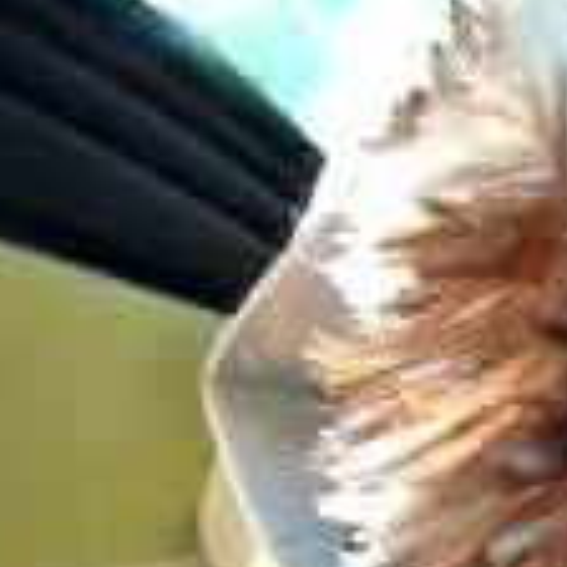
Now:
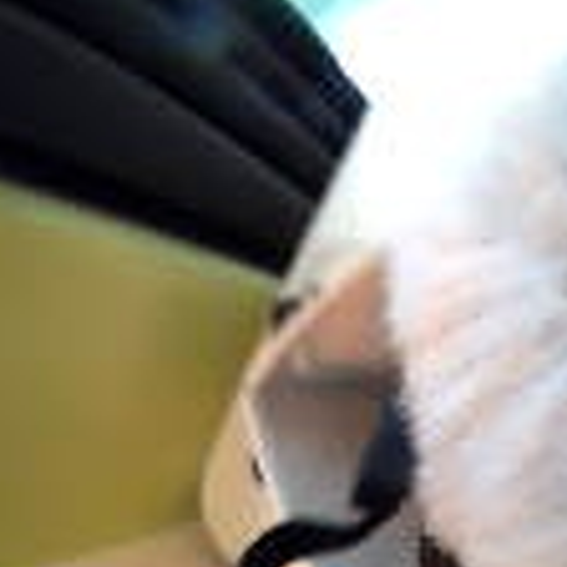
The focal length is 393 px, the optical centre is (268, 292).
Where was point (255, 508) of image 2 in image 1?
[246, 529]
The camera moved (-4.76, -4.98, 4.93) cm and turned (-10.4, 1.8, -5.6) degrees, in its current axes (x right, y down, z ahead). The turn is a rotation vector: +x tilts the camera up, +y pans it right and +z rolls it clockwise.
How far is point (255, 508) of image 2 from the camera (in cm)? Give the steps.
Same point in image 1: (246, 529)
Lens distortion: too large to triangulate
Depth by eye: about 40.2 cm
